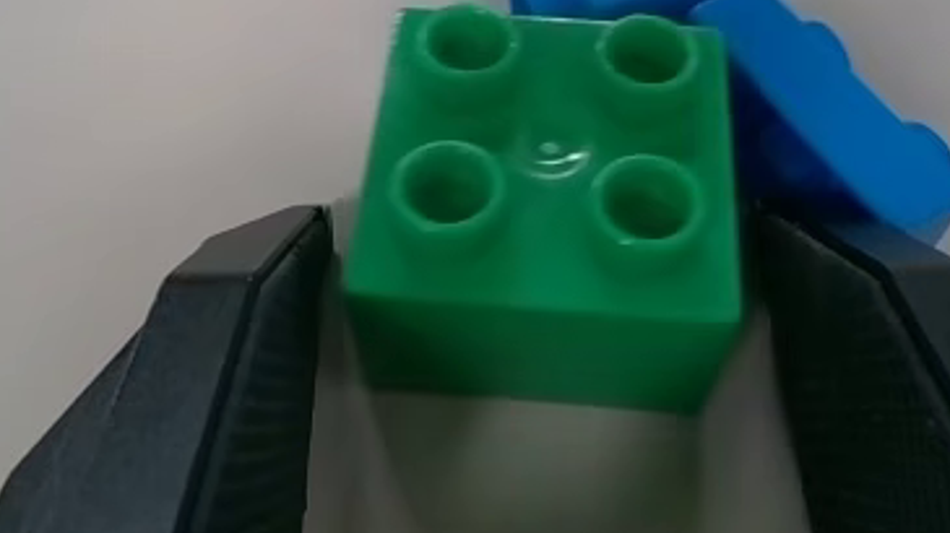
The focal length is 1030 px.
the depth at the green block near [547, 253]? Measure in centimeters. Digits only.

8.3

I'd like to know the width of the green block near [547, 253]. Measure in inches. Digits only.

1.2

